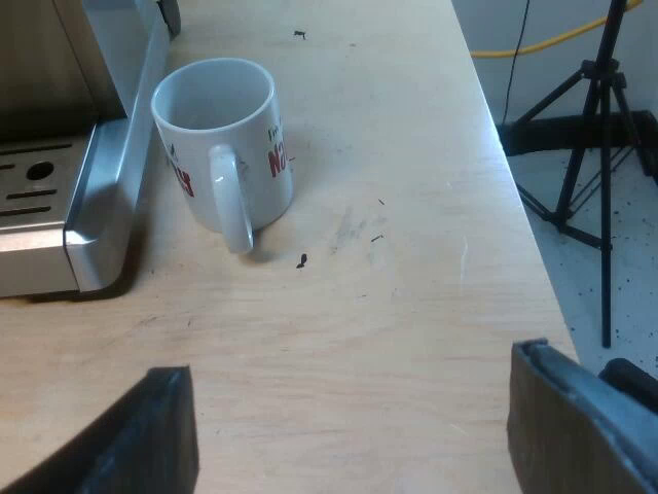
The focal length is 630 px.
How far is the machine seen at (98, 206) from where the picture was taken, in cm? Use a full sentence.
Seen from the camera, the machine seen at (98, 206) lies at a depth of 41.3 centimetres.
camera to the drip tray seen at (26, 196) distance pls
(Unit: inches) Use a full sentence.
The estimated depth of the drip tray seen at (26, 196) from the camera is 16.5 inches.
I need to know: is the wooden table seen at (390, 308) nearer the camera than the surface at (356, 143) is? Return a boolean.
True
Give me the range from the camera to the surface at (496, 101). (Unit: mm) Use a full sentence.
The surface at (496, 101) appears at a camera distance of 1294 millimetres.
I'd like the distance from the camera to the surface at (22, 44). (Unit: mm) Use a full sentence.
The camera sees the surface at (22, 44) at a depth of 423 millimetres.
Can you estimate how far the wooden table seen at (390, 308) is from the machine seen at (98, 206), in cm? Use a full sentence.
The distance of the machine seen at (98, 206) from the wooden table seen at (390, 308) is about 20.2 centimetres.
